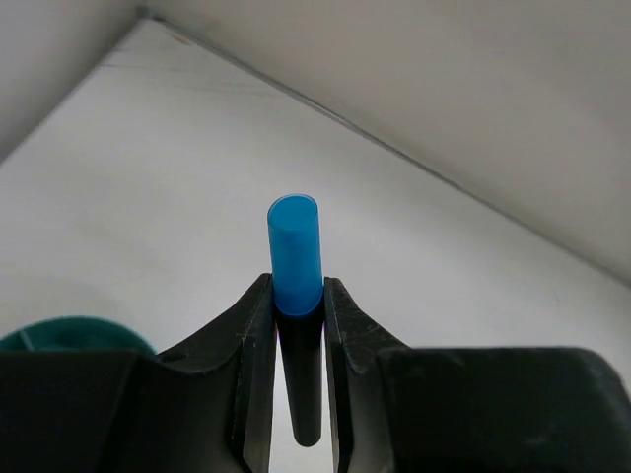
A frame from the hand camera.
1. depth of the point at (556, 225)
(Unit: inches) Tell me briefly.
The distance between the lens and the point at (556, 225) is 30.0 in.
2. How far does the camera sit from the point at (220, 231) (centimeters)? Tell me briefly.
The point at (220, 231) has a depth from the camera of 48.4 cm.
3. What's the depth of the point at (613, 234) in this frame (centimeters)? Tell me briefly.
The z-distance from the camera to the point at (613, 234) is 73.9 cm.
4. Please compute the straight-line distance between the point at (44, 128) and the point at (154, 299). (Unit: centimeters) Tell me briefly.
The point at (44, 128) and the point at (154, 299) sit about 24.6 cm from each other.
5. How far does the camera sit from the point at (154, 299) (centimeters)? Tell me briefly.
Seen from the camera, the point at (154, 299) lies at a depth of 42.0 cm.
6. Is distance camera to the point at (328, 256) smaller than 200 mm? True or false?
False.
